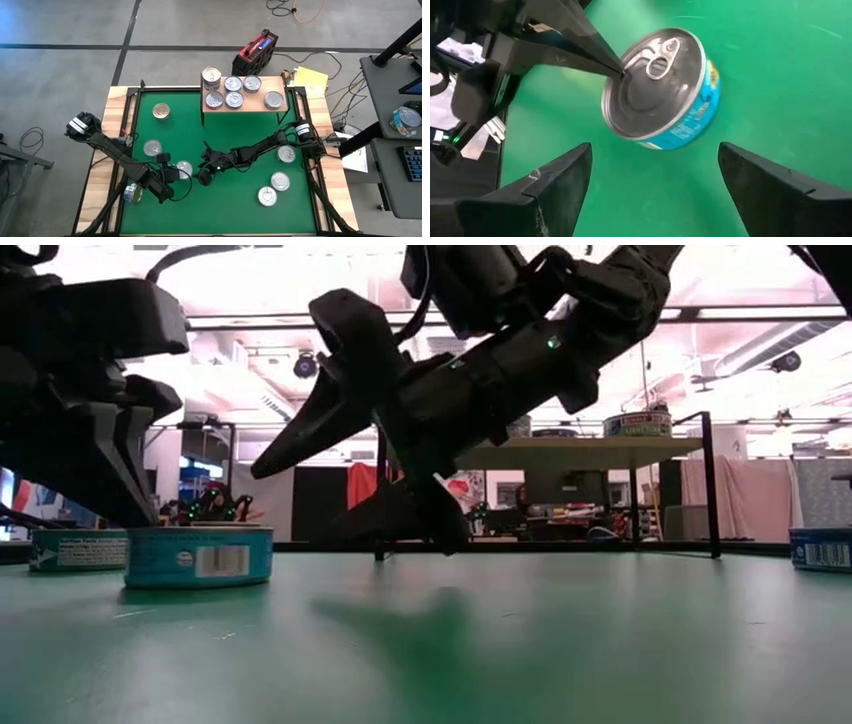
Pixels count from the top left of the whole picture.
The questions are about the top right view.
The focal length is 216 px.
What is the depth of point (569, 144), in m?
0.24
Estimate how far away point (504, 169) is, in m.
0.31
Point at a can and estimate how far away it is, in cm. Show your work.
Position in the image: (660, 89)
Opposite edges: (632, 140), (698, 39)
Span in pixels = √((698 - 632)² + (140 - 39)²) = 121 px
Real span ≈ 7.6 cm
Distance = focal length · real span / span in pixels = 216 · 7.6 / 121 = 13.6 cm
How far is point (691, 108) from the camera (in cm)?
12.5
